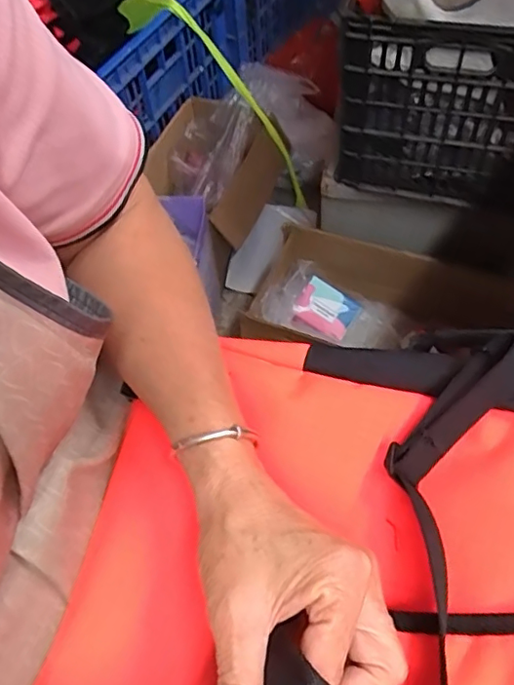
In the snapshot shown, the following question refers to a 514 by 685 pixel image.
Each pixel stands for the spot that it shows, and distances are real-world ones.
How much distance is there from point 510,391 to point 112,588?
258 millimetres

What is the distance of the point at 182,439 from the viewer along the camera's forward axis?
30.9cm

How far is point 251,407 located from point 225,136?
43.54 inches

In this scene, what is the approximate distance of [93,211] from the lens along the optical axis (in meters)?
0.33

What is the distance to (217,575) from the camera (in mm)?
257

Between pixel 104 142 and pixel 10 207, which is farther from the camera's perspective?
pixel 104 142

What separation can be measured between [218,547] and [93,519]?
0.11 meters

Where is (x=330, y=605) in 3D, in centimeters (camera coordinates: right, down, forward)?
(3.1, 11.1, 23.9)

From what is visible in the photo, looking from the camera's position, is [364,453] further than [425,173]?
No

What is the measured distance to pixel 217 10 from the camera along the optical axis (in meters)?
1.41

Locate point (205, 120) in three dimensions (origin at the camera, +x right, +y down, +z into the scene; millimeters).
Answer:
(-124, -534, 1372)

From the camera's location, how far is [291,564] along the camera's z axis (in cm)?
25.2

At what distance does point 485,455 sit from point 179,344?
0.19m

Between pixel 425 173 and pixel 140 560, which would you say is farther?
pixel 425 173

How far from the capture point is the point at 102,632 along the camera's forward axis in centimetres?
31.2

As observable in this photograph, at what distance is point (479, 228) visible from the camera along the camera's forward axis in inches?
36.30

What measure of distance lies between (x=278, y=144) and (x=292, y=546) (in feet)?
4.08

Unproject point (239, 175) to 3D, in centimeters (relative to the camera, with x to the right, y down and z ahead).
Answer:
(-4.1, -39.1, 133.6)

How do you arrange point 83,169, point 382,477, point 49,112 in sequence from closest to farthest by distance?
point 49,112 < point 83,169 < point 382,477

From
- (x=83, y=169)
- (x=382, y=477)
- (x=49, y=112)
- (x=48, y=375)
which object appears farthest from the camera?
(x=382, y=477)

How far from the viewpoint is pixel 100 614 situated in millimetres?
317

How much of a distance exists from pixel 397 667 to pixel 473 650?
0.156 ft

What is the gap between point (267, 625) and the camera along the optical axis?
0.809 ft
